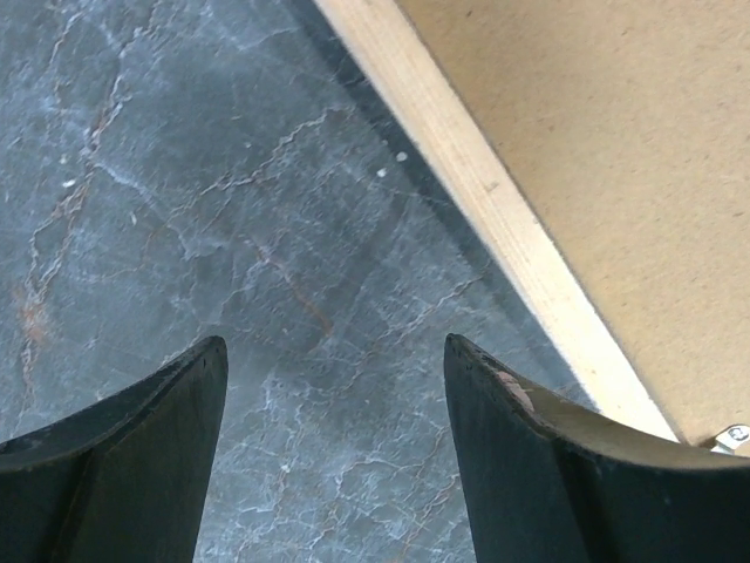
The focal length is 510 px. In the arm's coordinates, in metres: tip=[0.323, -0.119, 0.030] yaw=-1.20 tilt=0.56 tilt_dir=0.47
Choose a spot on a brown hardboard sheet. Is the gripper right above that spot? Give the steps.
Brown hardboard sheet: at (647, 104)
Going straight down, the gripper lands at: (337, 318)
Error right in the image: about 0.085 m
Error up in the image: about 0.067 m
Image right, in the arm's axes = (cos(yaw), sin(yaw)) = (cos(-1.20), sin(-1.20)) = (0.362, -0.932)
Image up, in the arm's axes = (-sin(yaw), cos(yaw)) = (0.932, 0.362)
Move = error right * image right + error up * image up = 0.085 * (0.362, -0.932) + 0.067 * (0.932, 0.362) = (0.093, -0.055) m
New position = tip + move = (0.323, -0.119) + (0.093, -0.055) = (0.416, -0.174) m
Length of the move = sqrt(0.093^2 + (-0.055)^2) = 0.108 m
Lined up (within 0.02 m)? 0.108 >= 0.02, so no
